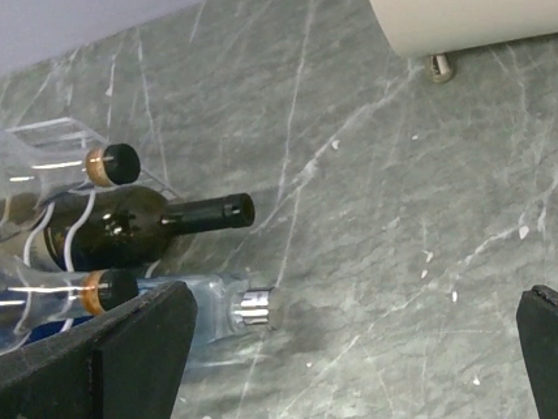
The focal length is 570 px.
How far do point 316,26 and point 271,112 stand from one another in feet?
0.36

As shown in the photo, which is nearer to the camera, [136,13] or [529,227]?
[529,227]

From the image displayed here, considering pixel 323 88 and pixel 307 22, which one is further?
pixel 307 22

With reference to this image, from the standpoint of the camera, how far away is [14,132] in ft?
1.58

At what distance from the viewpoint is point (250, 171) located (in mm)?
564

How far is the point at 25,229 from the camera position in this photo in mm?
486

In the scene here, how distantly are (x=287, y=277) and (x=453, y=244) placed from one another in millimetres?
146

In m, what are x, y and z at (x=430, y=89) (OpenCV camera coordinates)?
(0.142, -0.112, 0.517)

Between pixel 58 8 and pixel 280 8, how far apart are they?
270mm

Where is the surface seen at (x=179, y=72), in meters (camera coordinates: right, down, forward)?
(-0.108, -0.153, 0.669)

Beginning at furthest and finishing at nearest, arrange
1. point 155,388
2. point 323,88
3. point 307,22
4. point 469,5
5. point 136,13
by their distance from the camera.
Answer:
1. point 136,13
2. point 307,22
3. point 323,88
4. point 469,5
5. point 155,388

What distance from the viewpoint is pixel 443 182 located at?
0.47m

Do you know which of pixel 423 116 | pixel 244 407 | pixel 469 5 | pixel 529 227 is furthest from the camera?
pixel 423 116

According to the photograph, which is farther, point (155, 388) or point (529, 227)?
point (529, 227)

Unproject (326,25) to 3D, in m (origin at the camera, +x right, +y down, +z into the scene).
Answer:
(0.052, -0.195, 0.605)

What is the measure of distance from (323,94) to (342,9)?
10.8 centimetres

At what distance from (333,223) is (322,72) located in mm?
171

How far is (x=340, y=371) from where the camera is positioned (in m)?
0.44

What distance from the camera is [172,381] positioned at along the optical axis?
14.2 centimetres

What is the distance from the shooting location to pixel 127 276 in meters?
0.39

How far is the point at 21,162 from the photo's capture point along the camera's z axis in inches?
17.59

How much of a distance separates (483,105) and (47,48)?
0.56 m

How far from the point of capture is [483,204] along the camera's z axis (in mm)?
448
